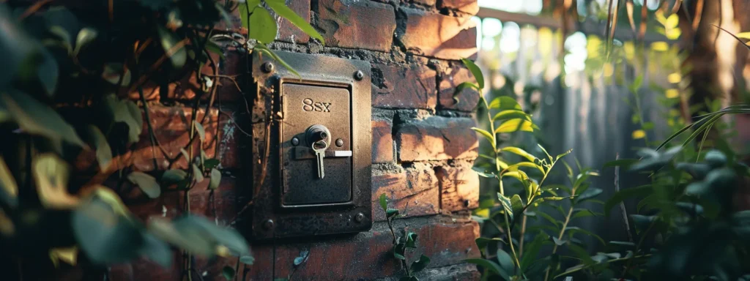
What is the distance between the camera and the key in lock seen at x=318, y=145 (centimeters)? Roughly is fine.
Its depth is about 80 centimeters.
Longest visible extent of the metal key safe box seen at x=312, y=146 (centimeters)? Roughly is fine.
around 26 centimeters
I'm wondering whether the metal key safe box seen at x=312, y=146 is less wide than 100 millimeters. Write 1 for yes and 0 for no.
0
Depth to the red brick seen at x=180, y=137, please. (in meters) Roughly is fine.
About 0.73 meters.
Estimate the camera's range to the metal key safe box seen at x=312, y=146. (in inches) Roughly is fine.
Roughly 31 inches from the viewpoint.
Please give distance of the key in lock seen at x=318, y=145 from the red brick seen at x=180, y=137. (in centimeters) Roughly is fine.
Close to 19 centimeters.
